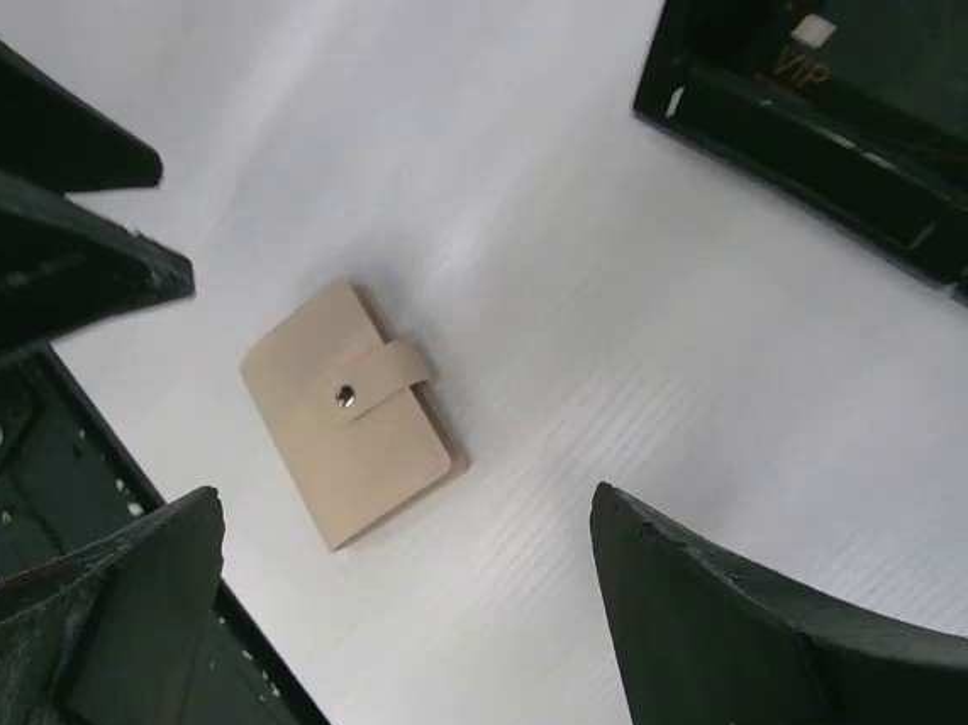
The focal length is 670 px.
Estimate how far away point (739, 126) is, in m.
0.219
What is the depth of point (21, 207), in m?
0.169
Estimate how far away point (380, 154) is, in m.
0.318
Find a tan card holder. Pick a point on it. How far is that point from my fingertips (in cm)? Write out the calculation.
Where the fingertips would meet: pixel (408, 502), depth ≈ 14.9 cm
Tan card holder: pixel (341, 388), depth ≈ 29.9 cm
Ahead = object depth − fingertip depth = 29.9 − 14.9 = 15.0 cm
Right of the fingertips ≈ -3.4 cm
Down from the fingertips ≈ -3.1 cm
Total distance = √(ahead² + right² + down²) = √(15.0² + (-3.4)² + (-3.1)²) = 15.7 cm
